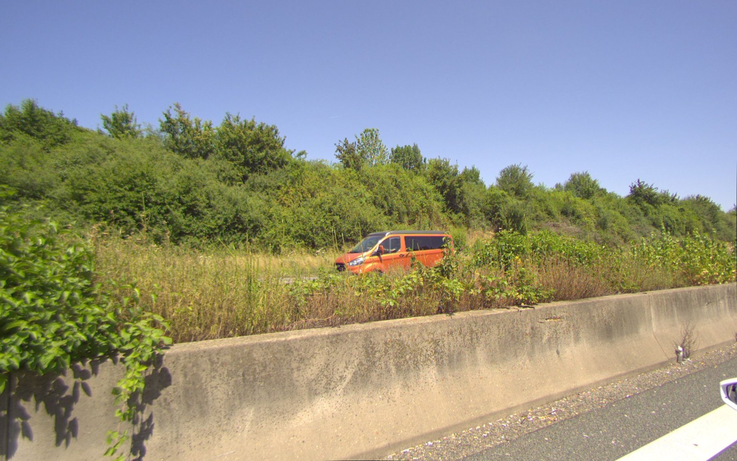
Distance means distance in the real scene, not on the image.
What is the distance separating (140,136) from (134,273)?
29.4 m

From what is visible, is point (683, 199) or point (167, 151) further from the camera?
point (683, 199)

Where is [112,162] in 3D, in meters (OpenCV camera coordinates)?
(-14.55, -3.81, 21.27)

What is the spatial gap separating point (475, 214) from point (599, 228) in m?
17.1

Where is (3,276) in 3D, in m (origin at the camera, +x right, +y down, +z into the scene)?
(-1.93, 0.22, 1.99)

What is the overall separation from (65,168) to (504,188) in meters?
35.4

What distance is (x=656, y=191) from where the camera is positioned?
180 ft

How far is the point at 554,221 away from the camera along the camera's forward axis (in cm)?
4345

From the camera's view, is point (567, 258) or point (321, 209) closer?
point (567, 258)

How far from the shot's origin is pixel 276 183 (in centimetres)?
2779

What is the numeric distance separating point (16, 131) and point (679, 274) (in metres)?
35.8

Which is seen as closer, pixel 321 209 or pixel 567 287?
pixel 567 287

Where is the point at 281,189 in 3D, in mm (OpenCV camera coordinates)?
(-6398, -2959, 26819)

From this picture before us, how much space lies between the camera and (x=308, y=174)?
28.5 m

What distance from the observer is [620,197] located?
184 ft

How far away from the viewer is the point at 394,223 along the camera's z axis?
29484 mm

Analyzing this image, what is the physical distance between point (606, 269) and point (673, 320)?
1304 mm

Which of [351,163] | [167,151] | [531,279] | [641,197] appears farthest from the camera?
[641,197]

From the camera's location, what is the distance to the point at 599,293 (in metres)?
4.42

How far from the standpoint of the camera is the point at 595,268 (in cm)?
497

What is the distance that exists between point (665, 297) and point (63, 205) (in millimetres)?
25972

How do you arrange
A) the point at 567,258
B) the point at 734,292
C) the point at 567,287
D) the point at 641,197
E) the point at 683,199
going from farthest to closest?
the point at 683,199 → the point at 641,197 → the point at 734,292 → the point at 567,258 → the point at 567,287

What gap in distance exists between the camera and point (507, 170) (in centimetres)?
4486
